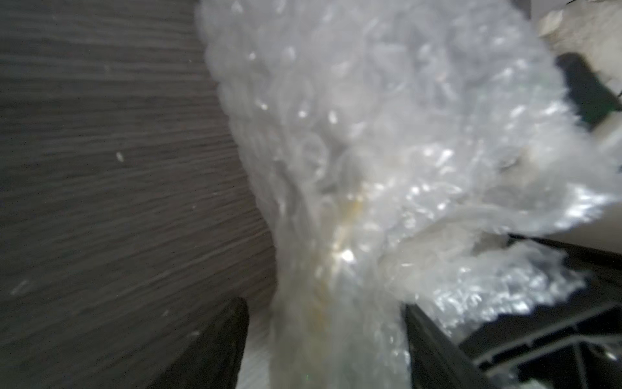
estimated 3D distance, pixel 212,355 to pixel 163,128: 7 centimeters
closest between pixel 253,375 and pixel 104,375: pixel 104,375
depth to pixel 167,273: 8 centimeters
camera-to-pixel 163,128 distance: 8 centimeters
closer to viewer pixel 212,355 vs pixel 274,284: pixel 212,355
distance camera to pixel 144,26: 7 centimeters
